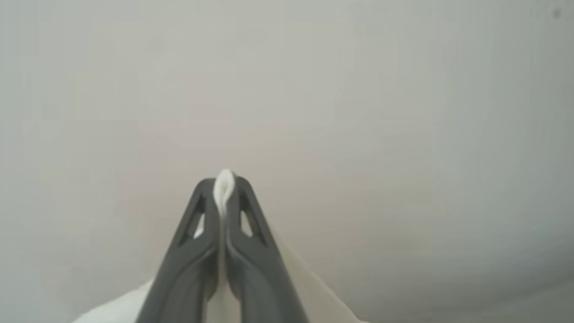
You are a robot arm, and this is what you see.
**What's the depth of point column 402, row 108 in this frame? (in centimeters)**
43 centimeters.

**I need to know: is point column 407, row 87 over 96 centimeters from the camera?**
No.

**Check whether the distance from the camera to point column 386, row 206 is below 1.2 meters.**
Yes.

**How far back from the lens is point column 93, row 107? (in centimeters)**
Estimated at 41 centimeters.

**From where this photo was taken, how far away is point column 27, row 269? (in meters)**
I'd estimate 0.53 meters.

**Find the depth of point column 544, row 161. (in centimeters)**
I'd say 45 centimeters.

